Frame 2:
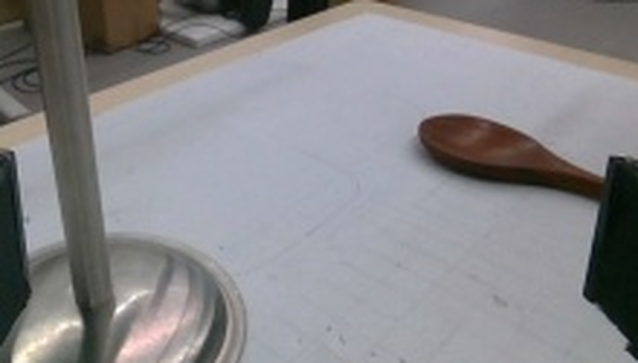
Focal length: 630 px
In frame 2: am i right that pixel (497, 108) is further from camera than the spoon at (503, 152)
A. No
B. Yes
B
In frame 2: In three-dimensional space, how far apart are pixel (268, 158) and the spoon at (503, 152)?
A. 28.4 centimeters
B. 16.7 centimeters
B
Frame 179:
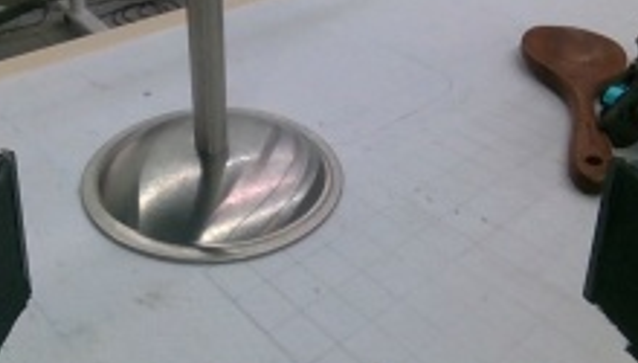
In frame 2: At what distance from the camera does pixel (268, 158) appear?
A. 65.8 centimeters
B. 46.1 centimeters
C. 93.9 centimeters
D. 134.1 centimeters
B
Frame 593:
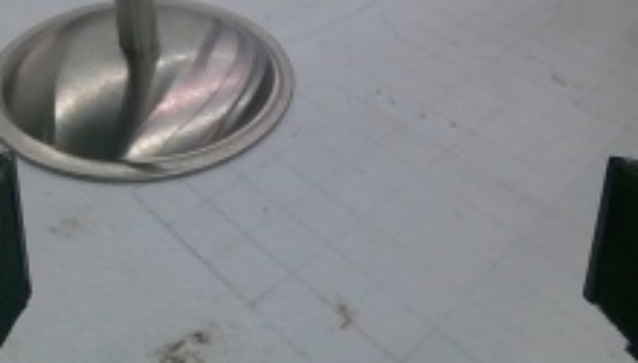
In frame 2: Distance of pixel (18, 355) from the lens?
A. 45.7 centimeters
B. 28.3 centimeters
B
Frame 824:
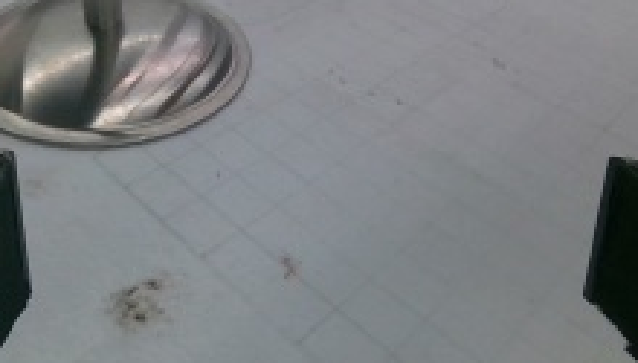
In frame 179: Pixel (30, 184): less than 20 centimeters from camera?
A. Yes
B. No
B
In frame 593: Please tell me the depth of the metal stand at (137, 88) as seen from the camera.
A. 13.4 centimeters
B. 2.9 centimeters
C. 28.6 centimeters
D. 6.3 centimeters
C
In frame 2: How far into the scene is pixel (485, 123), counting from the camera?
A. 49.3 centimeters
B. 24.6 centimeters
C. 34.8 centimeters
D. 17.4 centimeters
A
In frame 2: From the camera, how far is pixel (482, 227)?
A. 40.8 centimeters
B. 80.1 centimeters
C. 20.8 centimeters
A
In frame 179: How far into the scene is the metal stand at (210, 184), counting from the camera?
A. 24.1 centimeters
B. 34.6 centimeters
B
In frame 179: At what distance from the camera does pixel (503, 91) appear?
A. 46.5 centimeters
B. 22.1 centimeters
A
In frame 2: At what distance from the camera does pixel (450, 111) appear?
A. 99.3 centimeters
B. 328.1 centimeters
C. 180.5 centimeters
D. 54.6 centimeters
D
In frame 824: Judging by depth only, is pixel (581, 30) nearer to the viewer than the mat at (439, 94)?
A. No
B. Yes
A
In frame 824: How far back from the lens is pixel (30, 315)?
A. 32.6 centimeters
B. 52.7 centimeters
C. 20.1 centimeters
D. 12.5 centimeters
C
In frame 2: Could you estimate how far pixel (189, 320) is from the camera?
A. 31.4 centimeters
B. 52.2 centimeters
A
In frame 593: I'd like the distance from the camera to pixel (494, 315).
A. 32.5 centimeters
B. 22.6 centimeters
B
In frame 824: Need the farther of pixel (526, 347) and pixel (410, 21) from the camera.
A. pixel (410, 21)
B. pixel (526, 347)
A
